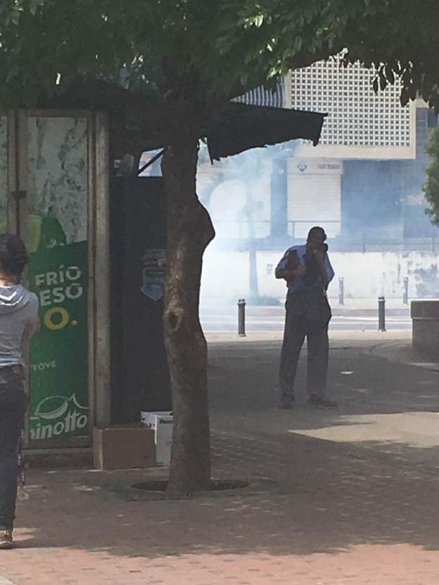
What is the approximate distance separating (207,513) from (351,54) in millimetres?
2863

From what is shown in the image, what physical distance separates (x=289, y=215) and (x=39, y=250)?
6069 cm

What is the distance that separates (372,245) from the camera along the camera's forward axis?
68.4 m

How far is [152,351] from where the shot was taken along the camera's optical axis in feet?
41.6

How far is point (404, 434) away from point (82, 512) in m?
5.15

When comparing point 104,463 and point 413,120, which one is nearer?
point 104,463

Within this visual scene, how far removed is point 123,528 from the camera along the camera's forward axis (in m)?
9.20

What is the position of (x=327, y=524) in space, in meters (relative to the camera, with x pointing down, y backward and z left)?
(1.33, -9.29, -0.62)

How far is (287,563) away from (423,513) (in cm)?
183

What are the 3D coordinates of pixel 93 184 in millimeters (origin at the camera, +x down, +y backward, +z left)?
(-789, -11822, 917)

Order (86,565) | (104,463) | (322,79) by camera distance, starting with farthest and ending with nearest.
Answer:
1. (322,79)
2. (104,463)
3. (86,565)

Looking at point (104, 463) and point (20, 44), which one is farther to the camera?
point (104, 463)

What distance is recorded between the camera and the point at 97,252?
38.8ft

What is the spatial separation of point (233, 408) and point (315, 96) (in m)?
48.6

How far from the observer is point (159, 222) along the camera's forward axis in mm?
12774

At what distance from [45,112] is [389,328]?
28.5 meters

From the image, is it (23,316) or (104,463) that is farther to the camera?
(104,463)

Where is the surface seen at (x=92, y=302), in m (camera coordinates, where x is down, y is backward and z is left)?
(0.07, -11.84, 0.93)

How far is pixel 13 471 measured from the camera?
8.54 m

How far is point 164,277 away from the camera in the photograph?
40.9 ft

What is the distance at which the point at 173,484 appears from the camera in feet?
34.5

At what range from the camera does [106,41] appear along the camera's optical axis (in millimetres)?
9135

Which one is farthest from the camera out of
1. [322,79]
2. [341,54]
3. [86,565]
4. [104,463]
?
[322,79]
